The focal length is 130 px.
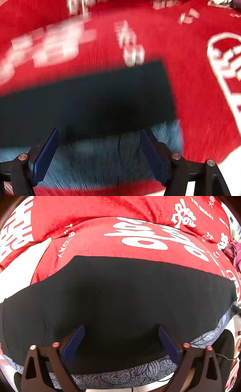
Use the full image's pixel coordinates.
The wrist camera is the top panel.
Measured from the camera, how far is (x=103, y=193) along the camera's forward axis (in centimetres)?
12.7

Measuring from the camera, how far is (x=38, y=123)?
15.4cm

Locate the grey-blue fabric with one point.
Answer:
(98, 159)

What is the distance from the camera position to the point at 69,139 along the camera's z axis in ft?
0.478

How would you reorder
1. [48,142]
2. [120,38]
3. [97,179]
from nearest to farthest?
[48,142] → [97,179] → [120,38]

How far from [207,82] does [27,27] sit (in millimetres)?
572

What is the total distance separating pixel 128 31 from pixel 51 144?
0.923 feet

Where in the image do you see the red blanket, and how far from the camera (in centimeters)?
(200,88), 18.4 centimeters

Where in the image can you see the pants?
[81,99]

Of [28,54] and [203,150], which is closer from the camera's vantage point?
[203,150]

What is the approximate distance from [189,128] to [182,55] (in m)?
0.136

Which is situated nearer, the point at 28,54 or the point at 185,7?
the point at 28,54

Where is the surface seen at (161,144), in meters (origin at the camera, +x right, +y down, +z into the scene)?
(0.033, 0.036, 0.095)

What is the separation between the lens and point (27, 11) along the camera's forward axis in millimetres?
313

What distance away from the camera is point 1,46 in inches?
14.29

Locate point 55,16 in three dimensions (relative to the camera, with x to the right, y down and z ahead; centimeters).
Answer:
(-22.3, -29.4, 37.1)

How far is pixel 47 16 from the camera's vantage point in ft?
1.181

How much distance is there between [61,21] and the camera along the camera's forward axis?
395 mm

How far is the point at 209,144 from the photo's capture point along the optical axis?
5.67 inches

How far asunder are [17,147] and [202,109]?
26.8 centimetres
